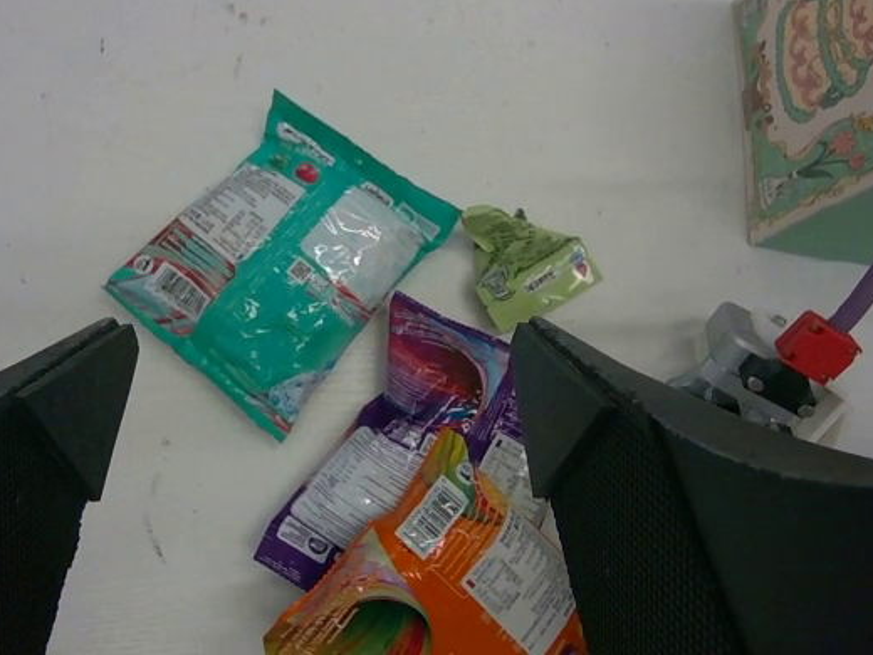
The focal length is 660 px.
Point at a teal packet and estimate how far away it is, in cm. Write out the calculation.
Position in the image: (267, 276)
Edges: (192, 363), (364, 151)
Apparent size = √((364 - 192)² + (363 - 151)²) = 273 px
True size ≈ 15.6 cm
Distance from the camera = focal length × true size / apparent size = 660 × 15.6 / 273 = 37.7 cm
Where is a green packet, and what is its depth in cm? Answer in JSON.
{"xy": [533, 269], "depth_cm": 41.5}
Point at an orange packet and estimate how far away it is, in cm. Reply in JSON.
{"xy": [450, 575], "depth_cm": 30.3}
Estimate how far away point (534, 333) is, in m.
0.134
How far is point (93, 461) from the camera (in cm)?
12.2
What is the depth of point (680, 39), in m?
0.492
